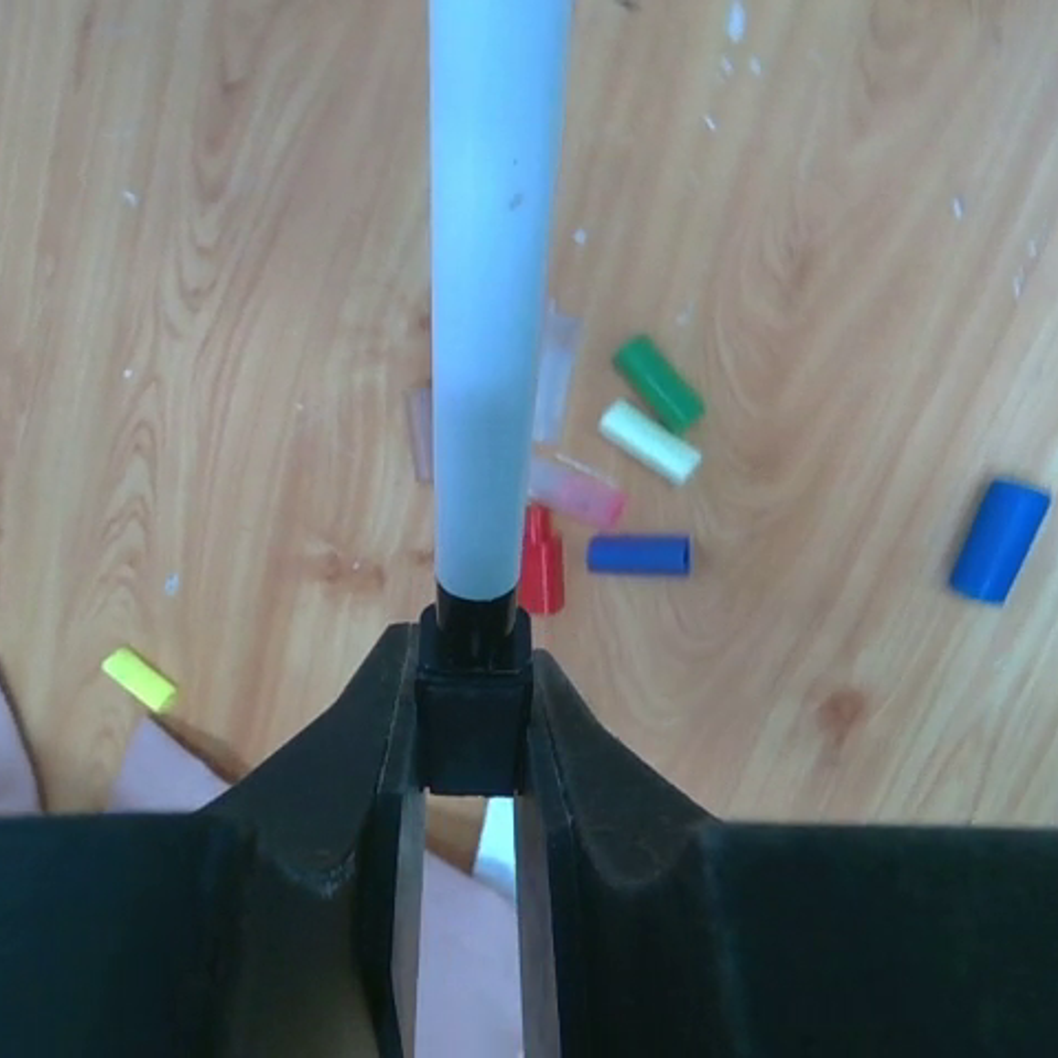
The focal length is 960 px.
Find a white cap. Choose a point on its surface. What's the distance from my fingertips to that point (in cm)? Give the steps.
Where the fingertips would meet: at (472, 657), depth ≈ 14.9 cm
White cap: at (664, 452), depth ≈ 27.9 cm
Ahead = object depth - fingertip depth = 27.9 - 14.9 = 13.0 cm
Right of the fingertips ≈ 5.5 cm
Down from the fingertips ≈ -4.4 cm
Straight-line distance = sqrt(ahead^2 + right^2 + down^2) = sqrt(13.0^2 + 5.5^2 + (-4.4)^2) = 14.8 cm
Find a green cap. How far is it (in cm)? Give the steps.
Position in the image: (664, 391)
Opposite edges: (624, 343), (693, 423)
Size in pixels = sqrt((693 - 624)^2 + (423 - 343)^2) = 106 px
True size ≈ 3.1 cm
Depth = focal length * true size / size in pixels = 960 * 3.1 / 106 = 28.1 cm
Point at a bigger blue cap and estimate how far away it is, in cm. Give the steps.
Position in the image: (1015, 505)
Opposite edges: (973, 597), (1024, 482)
Size in pixels = sqrt((1024 - 973)^2 + (597 - 482)^2) = 126 px
True size ≈ 3.2 cm
Depth = focal length * true size / size in pixels = 960 * 3.2 / 126 = 24.4 cm
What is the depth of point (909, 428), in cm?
26.0
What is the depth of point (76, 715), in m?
0.405
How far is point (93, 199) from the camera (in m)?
0.356
